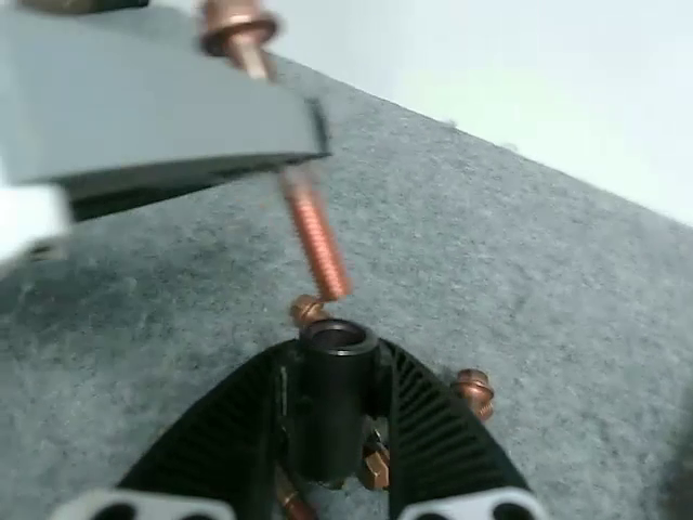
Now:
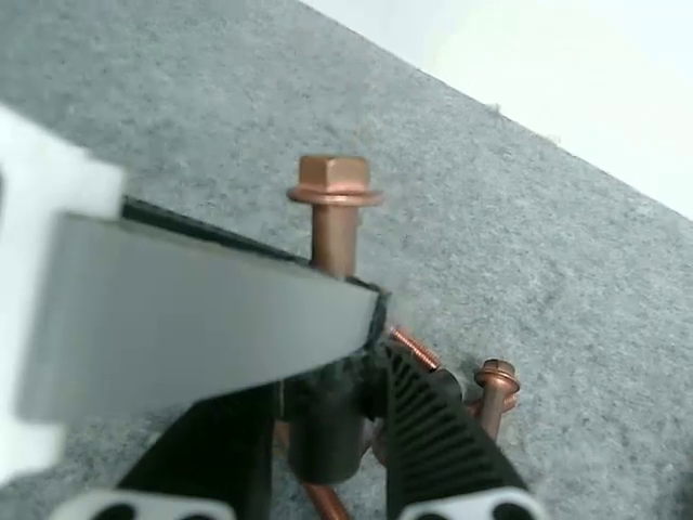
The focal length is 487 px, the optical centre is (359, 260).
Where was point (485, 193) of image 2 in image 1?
[448, 207]
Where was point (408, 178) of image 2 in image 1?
[372, 201]
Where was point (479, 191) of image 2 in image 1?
[442, 206]
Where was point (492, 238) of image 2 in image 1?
[458, 251]
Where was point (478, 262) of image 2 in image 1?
[446, 276]
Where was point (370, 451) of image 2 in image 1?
[353, 477]
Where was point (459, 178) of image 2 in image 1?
[422, 195]
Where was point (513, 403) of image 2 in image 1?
[491, 410]
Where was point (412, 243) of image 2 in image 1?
[380, 264]
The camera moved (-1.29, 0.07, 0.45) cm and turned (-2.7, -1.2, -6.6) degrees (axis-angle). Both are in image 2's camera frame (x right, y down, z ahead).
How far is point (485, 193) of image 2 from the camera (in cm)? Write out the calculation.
Match in image 1: (448, 207)
Lens distortion: small
With the camera's turn undone = (448, 207) rotated by (2.7, 1.2, 6.6) degrees = (466, 195)
Parallax in x = 466 - 485 = -19 px
Pixels from centre = 466 - 359 = 107 px
Depth = (focal length * move right - pixels from centre * move ahead) / parallax = (487 * (-1.29) - 107 * 0.45) / (-19) = (-628.23 - 48.15) / (-19) = -676.38 / (-19) = 35.6 cm
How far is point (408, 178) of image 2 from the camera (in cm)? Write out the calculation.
Match in image 1: (372, 201)
Lens distortion: small
With the camera's turn undone = (372, 201) rotated by (2.7, 1.2, 6.6) degrees = (390, 180)
Parallax in x = 390 - 408 = -18 px
Pixels from centre = 390 - 359 = 31 px
Depth = (focal length * move right - pixels from centre * move ahead) / parallax = (487 * (-1.29) - 31 * 0.45) / (-18) = (-628.23 - 13.95) / (-18) = -642.18 / (-18) = 35.7 cm
